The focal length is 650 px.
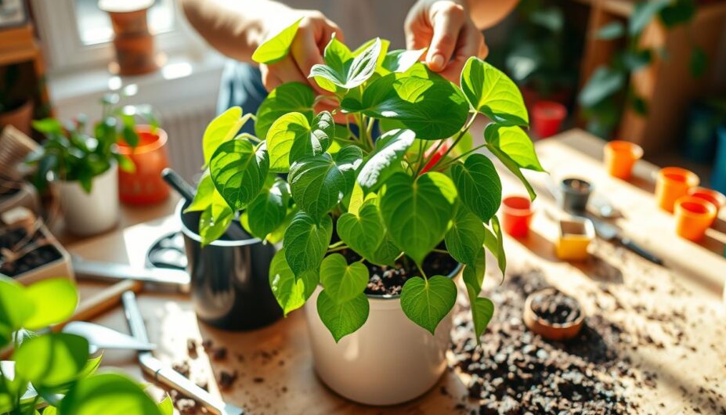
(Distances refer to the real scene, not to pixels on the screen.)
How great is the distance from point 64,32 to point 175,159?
520 mm

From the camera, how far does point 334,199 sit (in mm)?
621

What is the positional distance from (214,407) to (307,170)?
40 cm

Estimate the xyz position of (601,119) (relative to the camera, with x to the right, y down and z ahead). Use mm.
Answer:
(883, -327, 2416)

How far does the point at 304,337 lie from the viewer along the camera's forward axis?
996 millimetres

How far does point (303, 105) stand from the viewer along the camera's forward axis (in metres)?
0.80

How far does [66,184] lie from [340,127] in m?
0.72

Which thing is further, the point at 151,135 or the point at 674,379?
the point at 151,135

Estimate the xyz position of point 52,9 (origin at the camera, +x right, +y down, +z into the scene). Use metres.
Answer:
(-0.95, -0.61, 2.01)

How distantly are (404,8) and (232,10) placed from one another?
3.33 ft

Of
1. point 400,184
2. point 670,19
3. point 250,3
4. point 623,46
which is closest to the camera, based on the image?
point 400,184

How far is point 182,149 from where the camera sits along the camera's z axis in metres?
2.25

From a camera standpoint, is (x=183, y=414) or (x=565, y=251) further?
(x=565, y=251)

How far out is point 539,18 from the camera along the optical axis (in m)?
2.48

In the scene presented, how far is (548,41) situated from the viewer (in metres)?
2.57

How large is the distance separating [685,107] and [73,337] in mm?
2538

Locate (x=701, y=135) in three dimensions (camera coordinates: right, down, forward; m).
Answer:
(1.24, -0.27, 2.38)

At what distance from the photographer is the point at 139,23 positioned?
196cm

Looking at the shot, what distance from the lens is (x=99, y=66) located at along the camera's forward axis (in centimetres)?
219

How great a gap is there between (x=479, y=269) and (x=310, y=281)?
20 centimetres

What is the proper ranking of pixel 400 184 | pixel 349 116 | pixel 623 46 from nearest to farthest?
pixel 400 184, pixel 349 116, pixel 623 46

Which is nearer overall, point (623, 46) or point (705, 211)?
point (705, 211)

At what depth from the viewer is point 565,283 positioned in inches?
43.3
